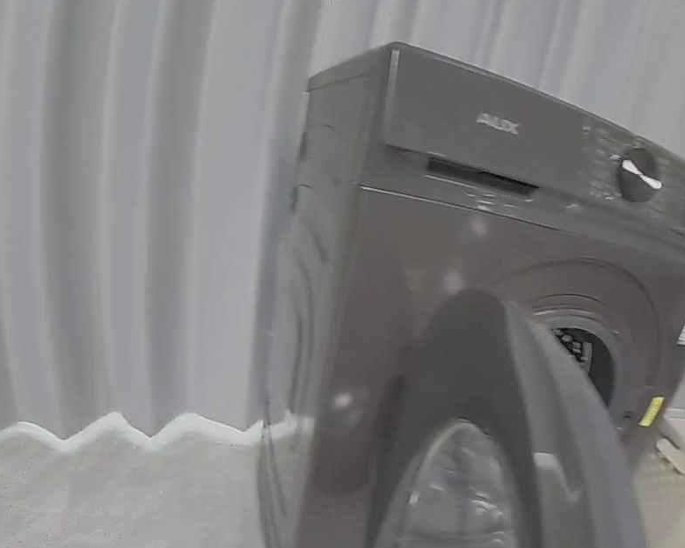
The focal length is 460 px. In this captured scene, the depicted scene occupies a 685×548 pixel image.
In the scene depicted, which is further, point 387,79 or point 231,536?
point 231,536

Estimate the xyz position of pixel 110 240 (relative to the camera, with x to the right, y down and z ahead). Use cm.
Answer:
(-48.1, -7.9, 90.3)

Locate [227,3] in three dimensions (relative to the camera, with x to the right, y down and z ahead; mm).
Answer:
(-219, -520, 815)

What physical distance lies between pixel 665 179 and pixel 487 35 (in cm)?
59.6

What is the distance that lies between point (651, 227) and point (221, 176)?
763mm

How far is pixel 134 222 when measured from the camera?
88.6 cm

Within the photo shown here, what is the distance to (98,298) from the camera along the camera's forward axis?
0.95 meters

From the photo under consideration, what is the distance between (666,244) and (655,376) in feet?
0.75

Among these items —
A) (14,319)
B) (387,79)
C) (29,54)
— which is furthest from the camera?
(14,319)

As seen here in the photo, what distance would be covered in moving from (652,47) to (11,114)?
1499mm

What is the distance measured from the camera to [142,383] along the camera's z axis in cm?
100.0

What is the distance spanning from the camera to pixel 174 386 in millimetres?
1062

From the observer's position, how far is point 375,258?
42.7cm

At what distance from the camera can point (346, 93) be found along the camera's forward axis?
477mm

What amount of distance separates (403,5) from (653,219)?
646 mm

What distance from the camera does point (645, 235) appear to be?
0.49m

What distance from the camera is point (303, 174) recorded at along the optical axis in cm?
68.4

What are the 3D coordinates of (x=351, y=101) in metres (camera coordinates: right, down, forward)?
(0.008, -0.172, 0.449)

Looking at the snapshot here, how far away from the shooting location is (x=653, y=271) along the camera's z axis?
51.5 cm

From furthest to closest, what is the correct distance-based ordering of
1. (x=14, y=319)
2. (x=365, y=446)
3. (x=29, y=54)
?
1. (x=14, y=319)
2. (x=29, y=54)
3. (x=365, y=446)

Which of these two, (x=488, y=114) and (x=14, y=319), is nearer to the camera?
(x=488, y=114)

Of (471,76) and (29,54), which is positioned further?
(29,54)

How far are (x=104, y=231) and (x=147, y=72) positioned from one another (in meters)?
0.33
